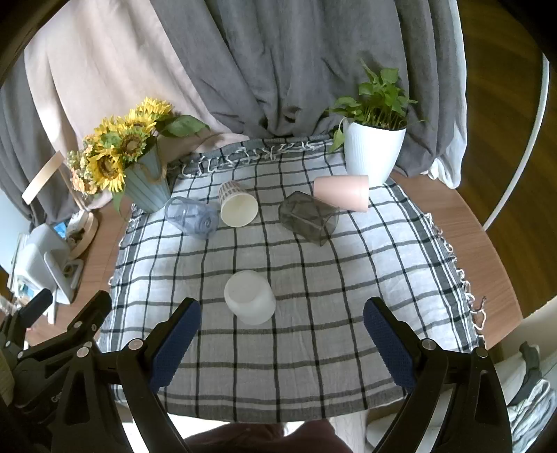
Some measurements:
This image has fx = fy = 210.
If the arm adds an item to the left end of the row formed by the pink cup @ <343, 192> and the patterned paper cup @ <237, 206>, which one does it go next to, the patterned paper cup @ <237, 206> or the pink cup @ <343, 192>? -> the patterned paper cup
To slide the patterned paper cup @ <237, 206> away from the pink cup @ <343, 192>, which way do I push it, right or left, from the camera's view? -> left
